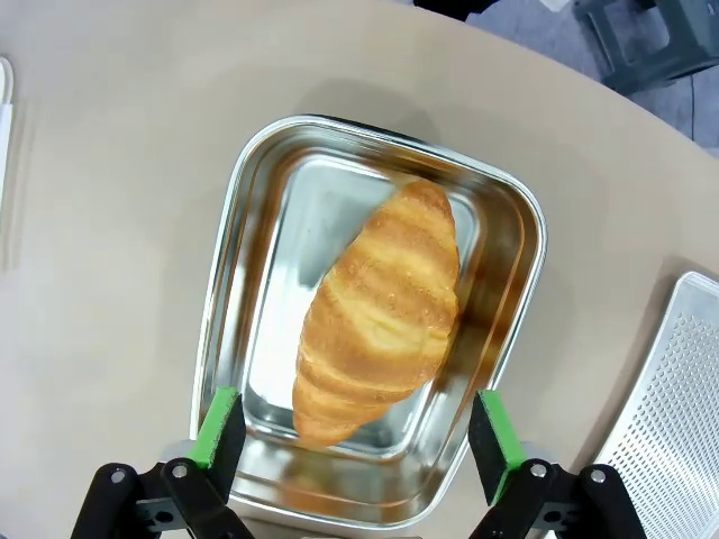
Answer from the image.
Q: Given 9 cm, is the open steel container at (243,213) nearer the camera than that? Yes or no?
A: no
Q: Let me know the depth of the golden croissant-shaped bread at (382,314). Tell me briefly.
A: The camera is 16.2 cm from the golden croissant-shaped bread at (382,314).
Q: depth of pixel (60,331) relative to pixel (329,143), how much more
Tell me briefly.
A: 4.8 cm, approximately.
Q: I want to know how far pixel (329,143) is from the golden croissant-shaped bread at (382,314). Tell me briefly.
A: Approximately 7.8 cm.
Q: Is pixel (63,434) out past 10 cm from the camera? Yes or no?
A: yes
